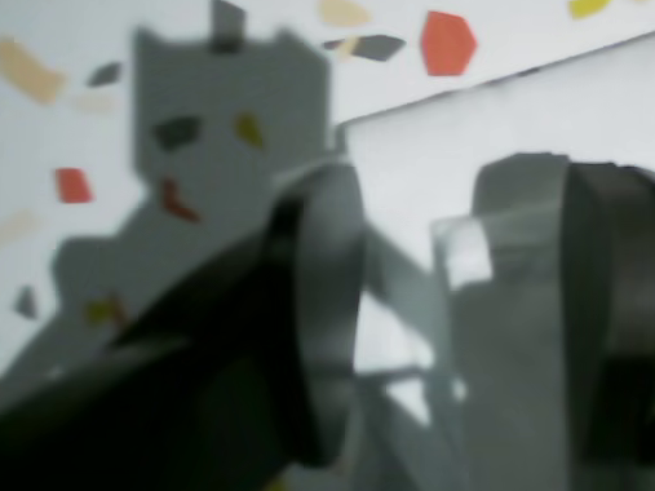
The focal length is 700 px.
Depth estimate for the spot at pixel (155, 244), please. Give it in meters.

about 0.166 meters

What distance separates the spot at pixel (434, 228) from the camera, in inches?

about 5.5 inches

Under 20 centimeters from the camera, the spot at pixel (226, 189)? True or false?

true

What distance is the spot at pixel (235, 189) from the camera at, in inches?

about 6.3 inches

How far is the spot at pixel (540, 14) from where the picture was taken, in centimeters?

about 14.3 centimeters

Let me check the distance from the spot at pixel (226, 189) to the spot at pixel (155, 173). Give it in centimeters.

about 1.6 centimeters

